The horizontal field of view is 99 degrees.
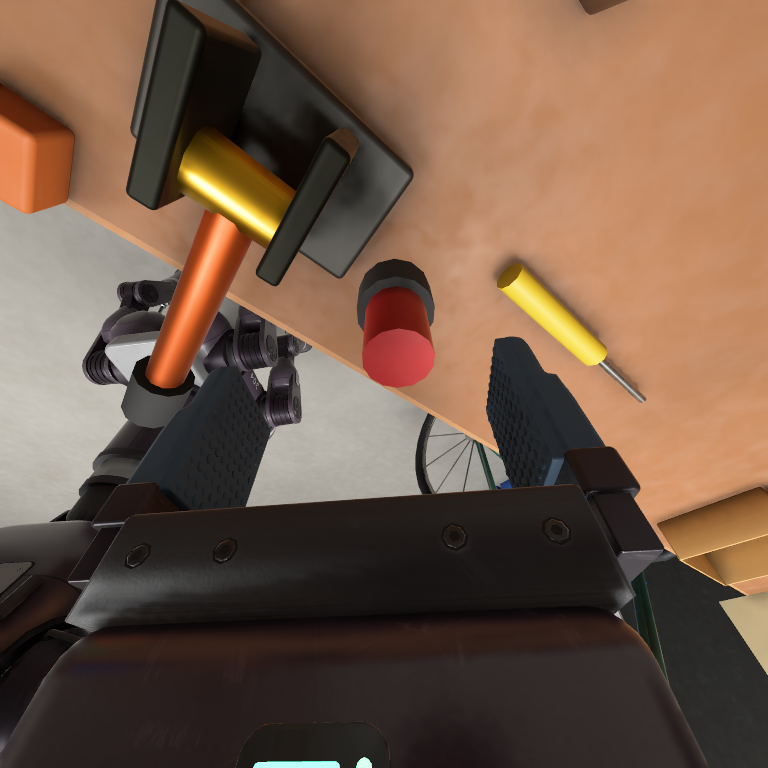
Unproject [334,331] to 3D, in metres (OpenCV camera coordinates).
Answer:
(-0.062, -0.066, 0.409)

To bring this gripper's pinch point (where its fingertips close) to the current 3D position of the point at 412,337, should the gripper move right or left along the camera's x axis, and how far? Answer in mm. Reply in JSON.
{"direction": "right", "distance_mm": 21}

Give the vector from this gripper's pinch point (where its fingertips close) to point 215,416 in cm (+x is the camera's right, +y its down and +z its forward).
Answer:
(-4.9, 0.8, -2.6)

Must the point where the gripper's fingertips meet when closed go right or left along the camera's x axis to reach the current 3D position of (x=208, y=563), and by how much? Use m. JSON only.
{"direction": "left", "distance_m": 0.027}

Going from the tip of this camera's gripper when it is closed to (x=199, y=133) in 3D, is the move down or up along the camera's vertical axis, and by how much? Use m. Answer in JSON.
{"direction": "up", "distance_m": 0.154}

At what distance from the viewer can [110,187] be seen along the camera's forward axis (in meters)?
0.305

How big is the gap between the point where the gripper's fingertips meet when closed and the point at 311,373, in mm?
1472

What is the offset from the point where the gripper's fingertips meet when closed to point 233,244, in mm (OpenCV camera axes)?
(-105, -105, 108)

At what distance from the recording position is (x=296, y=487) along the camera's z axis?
7.284 feet

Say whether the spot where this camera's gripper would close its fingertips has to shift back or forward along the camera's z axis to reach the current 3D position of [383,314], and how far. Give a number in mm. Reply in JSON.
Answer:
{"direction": "forward", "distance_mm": 47}

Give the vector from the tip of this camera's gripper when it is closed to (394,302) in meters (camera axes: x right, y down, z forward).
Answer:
(0.012, -0.049, 0.055)

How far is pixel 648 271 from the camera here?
0.359 m

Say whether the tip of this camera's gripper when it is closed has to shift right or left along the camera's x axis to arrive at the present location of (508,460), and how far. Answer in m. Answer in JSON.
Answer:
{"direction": "right", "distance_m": 0.049}

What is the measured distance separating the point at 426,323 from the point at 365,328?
0.116ft

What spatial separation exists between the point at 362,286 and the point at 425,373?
7.9 centimetres

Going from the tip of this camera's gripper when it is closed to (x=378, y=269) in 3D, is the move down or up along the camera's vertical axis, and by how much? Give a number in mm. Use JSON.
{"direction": "up", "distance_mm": 77}

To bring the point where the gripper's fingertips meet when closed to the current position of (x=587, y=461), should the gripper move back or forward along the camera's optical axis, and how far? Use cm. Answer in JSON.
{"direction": "back", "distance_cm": 5.9}

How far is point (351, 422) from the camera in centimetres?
179.1

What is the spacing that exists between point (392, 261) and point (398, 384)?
87mm

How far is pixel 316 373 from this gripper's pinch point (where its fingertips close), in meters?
1.466
